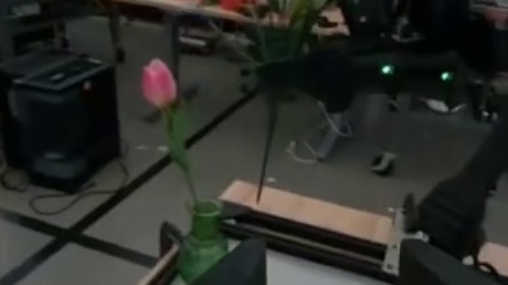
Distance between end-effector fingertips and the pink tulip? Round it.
44 cm
